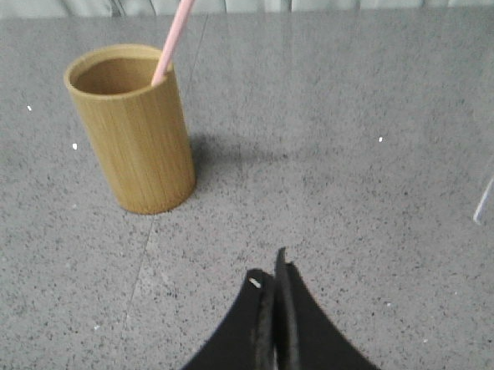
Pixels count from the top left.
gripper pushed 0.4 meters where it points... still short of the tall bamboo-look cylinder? no
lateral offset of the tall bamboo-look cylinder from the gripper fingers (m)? Around 0.104 meters left.
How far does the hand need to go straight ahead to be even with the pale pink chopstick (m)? Roughly 0.205 meters ahead of the tips.
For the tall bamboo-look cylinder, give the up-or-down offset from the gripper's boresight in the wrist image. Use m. Target offset 0.002 meters up.
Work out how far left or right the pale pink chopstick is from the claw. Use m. Close to 0.066 meters left.
